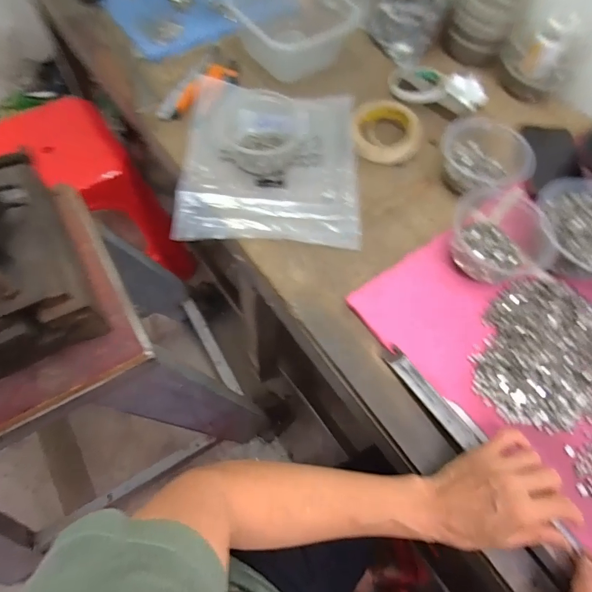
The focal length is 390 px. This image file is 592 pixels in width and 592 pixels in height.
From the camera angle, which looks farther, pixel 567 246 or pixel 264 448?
pixel 264 448

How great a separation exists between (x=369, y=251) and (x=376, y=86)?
311 millimetres

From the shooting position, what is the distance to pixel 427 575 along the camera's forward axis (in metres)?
0.89

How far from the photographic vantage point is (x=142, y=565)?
0.708 feet

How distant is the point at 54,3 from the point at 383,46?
1.877ft

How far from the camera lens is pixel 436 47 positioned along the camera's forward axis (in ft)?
2.26

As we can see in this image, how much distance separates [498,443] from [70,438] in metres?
0.99

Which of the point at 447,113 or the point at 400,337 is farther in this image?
the point at 447,113

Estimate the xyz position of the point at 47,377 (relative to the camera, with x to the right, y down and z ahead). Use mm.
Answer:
(-290, 95, 461)

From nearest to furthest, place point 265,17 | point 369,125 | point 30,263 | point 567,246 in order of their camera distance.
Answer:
point 30,263 → point 567,246 → point 369,125 → point 265,17

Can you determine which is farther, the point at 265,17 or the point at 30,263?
the point at 265,17

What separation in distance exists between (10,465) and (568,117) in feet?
4.45

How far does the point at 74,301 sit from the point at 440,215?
1.523 ft

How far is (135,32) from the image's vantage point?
64.8cm

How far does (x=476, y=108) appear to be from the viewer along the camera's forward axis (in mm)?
628

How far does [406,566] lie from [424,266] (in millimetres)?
825

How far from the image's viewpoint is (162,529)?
0.24m

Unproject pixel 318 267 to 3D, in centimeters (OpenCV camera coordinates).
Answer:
(2.8, -3.5, 49.7)

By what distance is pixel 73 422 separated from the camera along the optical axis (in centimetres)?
98.9

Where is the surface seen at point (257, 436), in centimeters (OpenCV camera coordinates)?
(-10.4, 37.6, 105.8)

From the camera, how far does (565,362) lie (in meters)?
0.45

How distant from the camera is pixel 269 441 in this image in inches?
41.78

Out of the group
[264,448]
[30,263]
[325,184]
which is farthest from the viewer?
[264,448]
